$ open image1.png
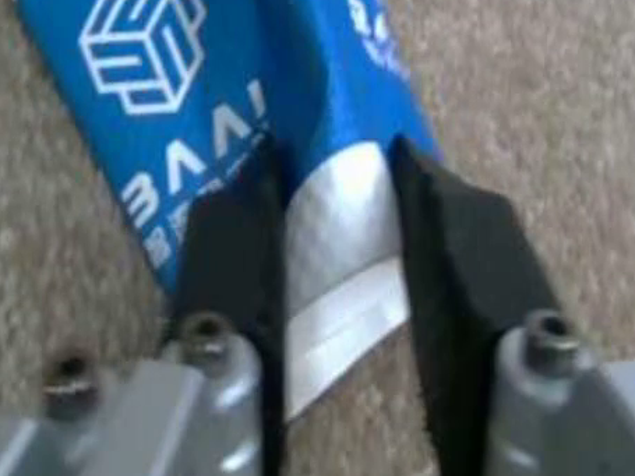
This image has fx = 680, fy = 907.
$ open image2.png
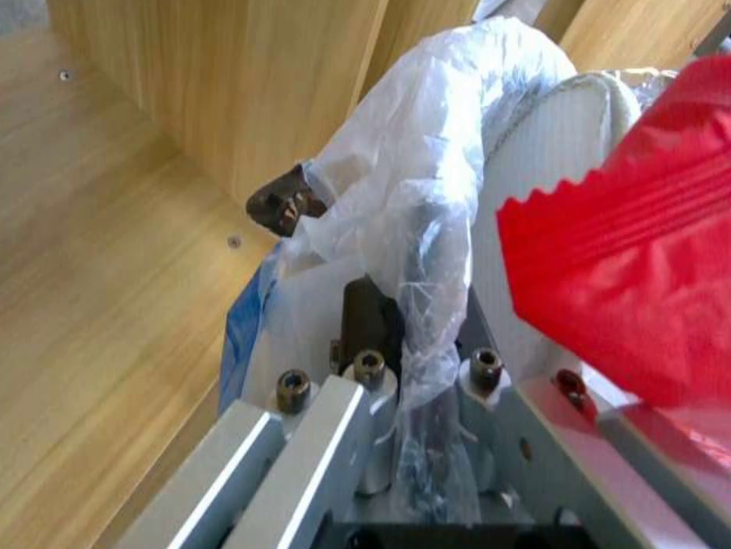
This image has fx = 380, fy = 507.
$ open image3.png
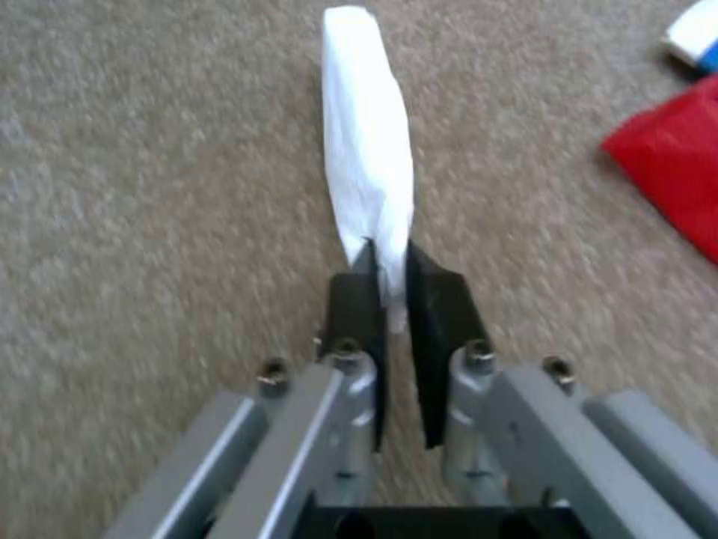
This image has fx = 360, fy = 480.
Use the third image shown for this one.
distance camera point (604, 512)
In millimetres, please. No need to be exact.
Roughly 51mm from the viewpoint.
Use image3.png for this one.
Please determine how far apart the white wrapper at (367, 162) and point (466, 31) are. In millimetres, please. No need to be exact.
It's about 130mm.
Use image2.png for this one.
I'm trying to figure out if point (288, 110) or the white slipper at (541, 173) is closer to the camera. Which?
Looks like the white slipper at (541, 173).
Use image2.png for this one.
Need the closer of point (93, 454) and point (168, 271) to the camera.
Point (93, 454), it seems.
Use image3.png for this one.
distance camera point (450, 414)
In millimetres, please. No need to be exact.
Estimated at 88mm.
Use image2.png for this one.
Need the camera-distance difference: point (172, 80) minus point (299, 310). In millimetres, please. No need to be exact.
Around 273mm deeper.
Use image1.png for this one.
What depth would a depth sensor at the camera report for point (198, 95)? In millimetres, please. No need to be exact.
Estimated at 135mm.
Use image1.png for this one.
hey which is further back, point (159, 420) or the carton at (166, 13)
The carton at (166, 13) is further away.
